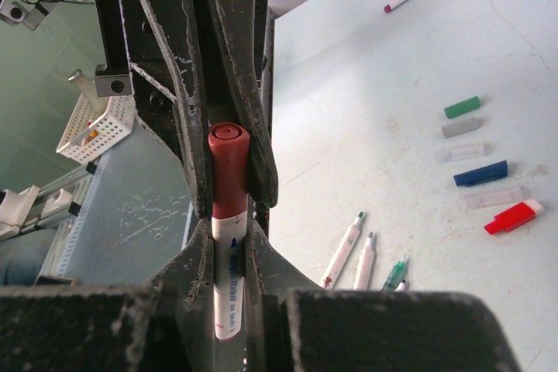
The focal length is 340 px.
(1) In the real world, how long is the red cap at pixel [228, 135]? Don't use digits.
Solution: twenty-nine millimetres
(2) I want to know how far the white pen at pixel [337, 261] is from the camera. Don't use digits.
Solution: three hundred thirty-eight millimetres
(3) need distance the red cap at pixel [228, 135] to the white pen at pixel [337, 261]
Don't use digits.
Solution: two hundred eighty-one millimetres
(4) Pick the farther one: the blue pen cap at pixel [493, 172] or the red cap at pixel [228, 135].
Solution: the blue pen cap
